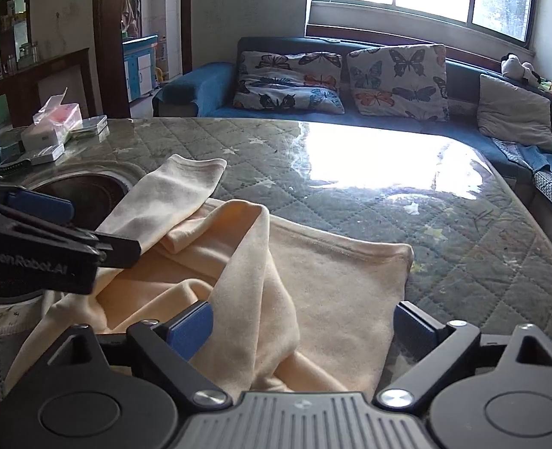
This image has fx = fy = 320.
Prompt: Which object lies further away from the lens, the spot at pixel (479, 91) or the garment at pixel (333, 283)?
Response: The spot at pixel (479, 91).

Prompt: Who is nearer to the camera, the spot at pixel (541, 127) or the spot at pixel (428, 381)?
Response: The spot at pixel (428, 381).

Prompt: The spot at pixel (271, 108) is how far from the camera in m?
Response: Approximately 1.56 m.

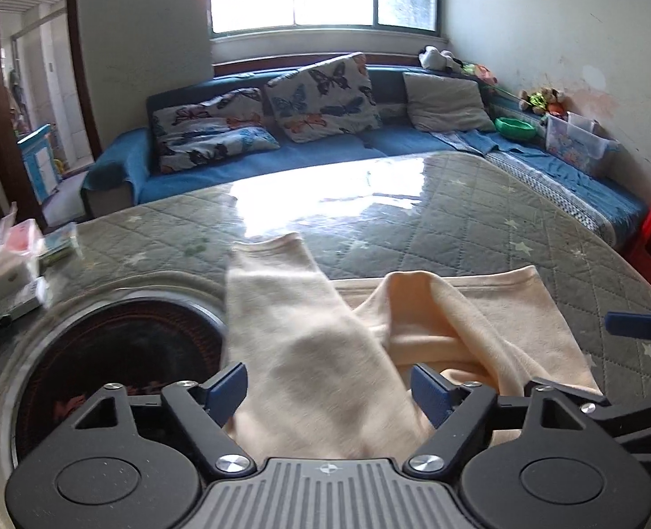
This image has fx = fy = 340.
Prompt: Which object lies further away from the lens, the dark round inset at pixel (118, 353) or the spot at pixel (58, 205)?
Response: The spot at pixel (58, 205).

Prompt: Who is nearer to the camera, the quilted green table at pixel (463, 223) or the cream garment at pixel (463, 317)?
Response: The cream garment.

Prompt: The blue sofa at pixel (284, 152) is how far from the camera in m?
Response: Approximately 1.51 m.

